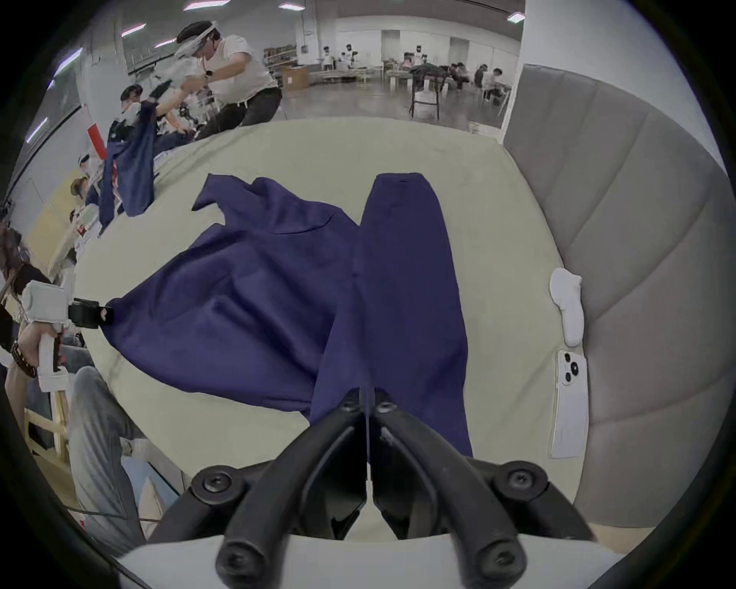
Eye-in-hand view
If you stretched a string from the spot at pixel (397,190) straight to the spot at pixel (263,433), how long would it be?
Roughly 45.3 cm.
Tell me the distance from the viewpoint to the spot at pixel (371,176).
Roughly 43.7 cm from the viewpoint.
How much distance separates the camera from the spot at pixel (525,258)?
It's about 32.5 cm away.
